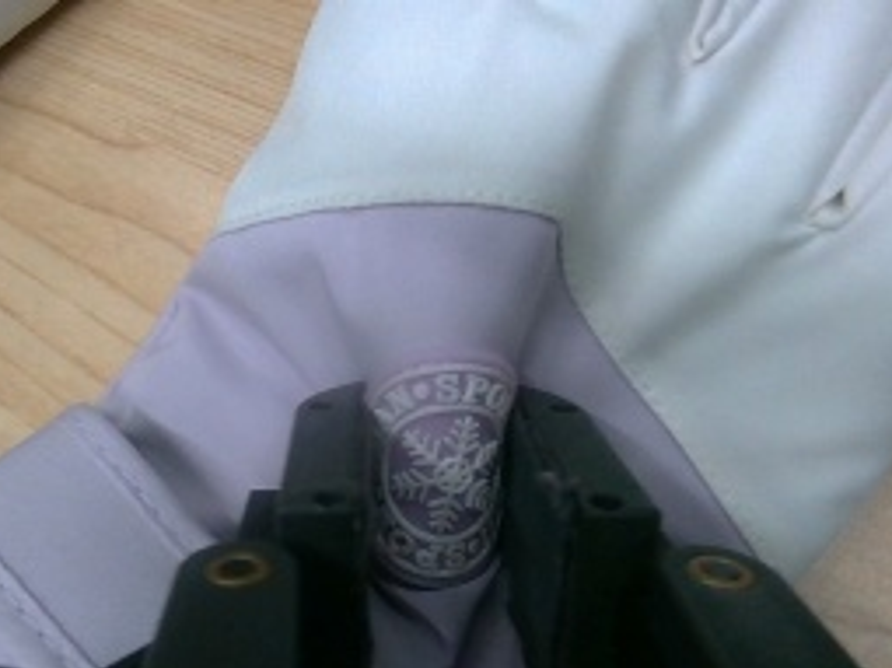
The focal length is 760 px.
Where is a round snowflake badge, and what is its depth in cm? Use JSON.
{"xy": [439, 407], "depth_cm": 9.2}
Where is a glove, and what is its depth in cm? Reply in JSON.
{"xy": [683, 211], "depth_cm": 9.9}
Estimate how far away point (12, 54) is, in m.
0.177
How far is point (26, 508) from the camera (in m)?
0.094
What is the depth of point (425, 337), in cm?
9.4
